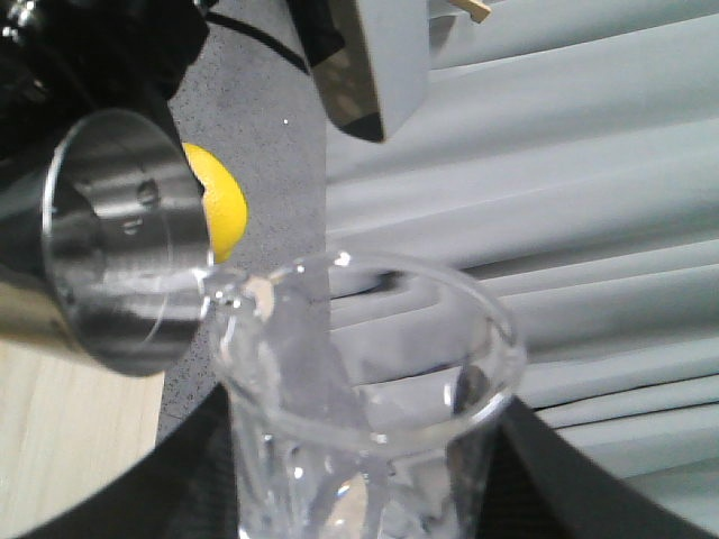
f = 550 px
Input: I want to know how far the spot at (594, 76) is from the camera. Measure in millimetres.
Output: Looks like 742 millimetres.
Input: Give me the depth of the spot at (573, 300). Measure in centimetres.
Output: 62.0 centimetres, roughly.
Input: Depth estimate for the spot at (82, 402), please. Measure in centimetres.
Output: Around 30.0 centimetres.
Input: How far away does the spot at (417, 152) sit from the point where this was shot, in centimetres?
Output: 81.1 centimetres or so.
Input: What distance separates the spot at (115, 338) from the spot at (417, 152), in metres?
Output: ~0.743 metres
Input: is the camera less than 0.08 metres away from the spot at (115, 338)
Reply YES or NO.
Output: NO
